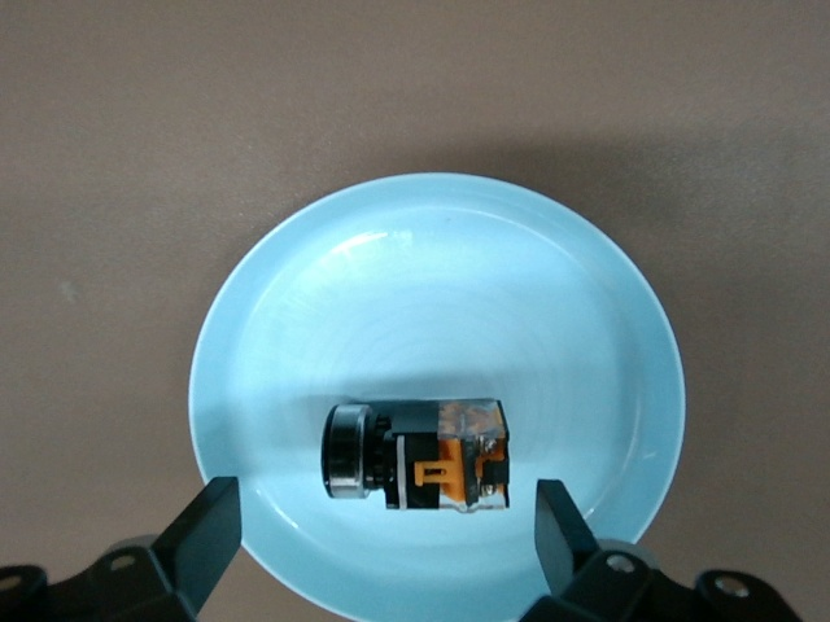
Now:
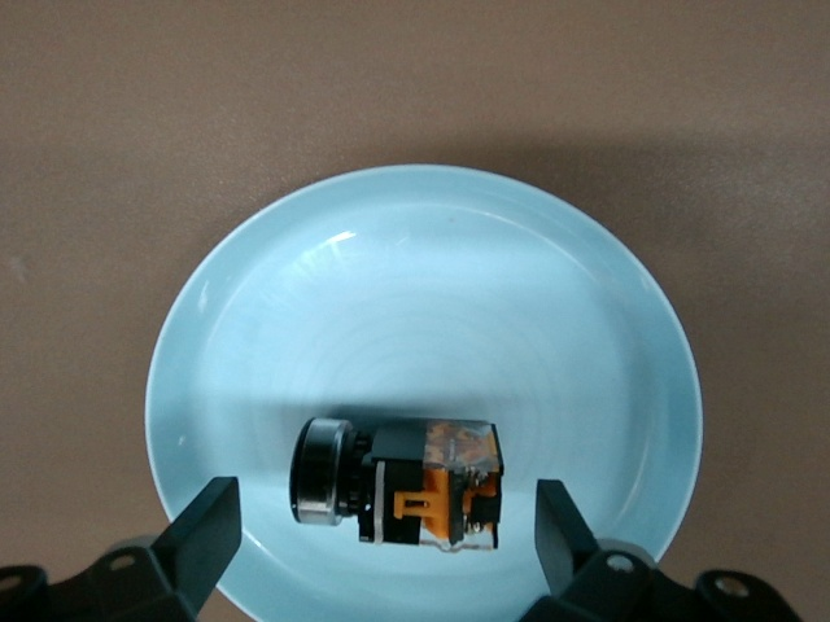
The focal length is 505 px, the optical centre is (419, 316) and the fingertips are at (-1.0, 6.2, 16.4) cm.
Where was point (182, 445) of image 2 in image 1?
[223, 437]
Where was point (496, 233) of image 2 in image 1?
[489, 229]
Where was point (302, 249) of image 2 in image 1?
[317, 256]
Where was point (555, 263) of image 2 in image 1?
[544, 252]
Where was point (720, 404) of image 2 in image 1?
[702, 370]
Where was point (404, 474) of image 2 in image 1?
[422, 447]
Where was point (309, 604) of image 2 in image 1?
[344, 576]
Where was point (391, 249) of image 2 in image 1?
[396, 250]
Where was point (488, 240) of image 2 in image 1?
[482, 236]
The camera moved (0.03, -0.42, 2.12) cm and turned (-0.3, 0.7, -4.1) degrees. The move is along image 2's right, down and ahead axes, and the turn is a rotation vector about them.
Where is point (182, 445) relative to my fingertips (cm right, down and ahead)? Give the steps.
Match in image 1: (223, 437)
Lens distortion: small
Without the rotation = (223, 437) rotated by (0.3, -0.7, 4.1) degrees = (208, 420)
Parallax in x = 208 - 182 = 26 px
Pixels from centre = 208 - 419 = -211 px
Depth = (focal length × move right - pixels from centre × move ahead) / parallax = (505 × 0.03 - (-211) × 2.12) / 26 = (15.15 - (-447.32)) / 26 = 462.47 / 26 = 17.8 cm
Right of the camera = (x - centre x) × depth / focal length = (182 - 419) × 17.8 / 505 = -8.4 cm
Down from the camera = (y - centre y) × depth / focal length = (445 - 316) × 17.8 / 505 = 4.5 cm
From the fingertips = (right, down, depth) - fingertips = (-8.4, 4.5, 17.8) - (-1.0, 6.2, 16.4) = (-7.4, -1.7, 1.4) cm
Would the fingertips close on that exact spot? no
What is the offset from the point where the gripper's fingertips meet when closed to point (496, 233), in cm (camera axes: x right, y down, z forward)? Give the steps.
Match in image 1: (489, 229)
Lens distortion: small
Without the rotation = (489, 229) rotated by (0.3, -0.7, 4.1) degrees = (489, 231)
Parallax in x = 489 - 496 = -7 px, too small to triangulate
Depth by eye ≈ 16.3 cm
Right of the camera = (x - centre x) × depth / focal length = (496 - 419) × 16.3 / 505 = 2.5 cm
Down from the camera = (y - centre y) × depth / focal length = (233 - 316) × 16.3 / 505 = -2.7 cm
From the fingertips = (right, down, depth) - fingertips = (2.5, -2.7, 16.3) - (-1.0, 6.2, 16.4) = (3.5, -8.9, -0.1) cm
Would the fingertips close on that exact spot? no
